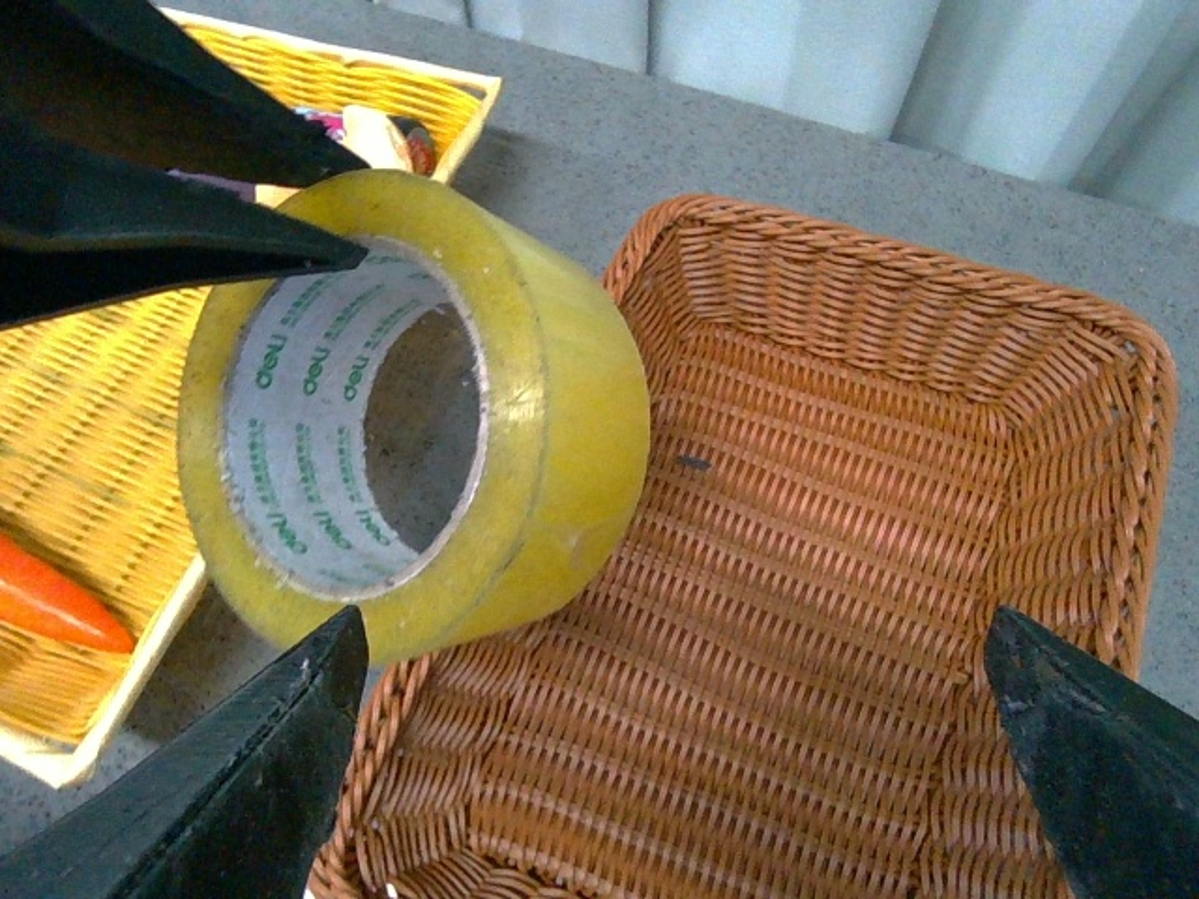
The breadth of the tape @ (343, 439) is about 11.6 centimetres.
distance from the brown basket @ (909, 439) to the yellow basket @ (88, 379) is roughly 43.7 centimetres
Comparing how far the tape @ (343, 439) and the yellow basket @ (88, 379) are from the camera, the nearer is the tape.
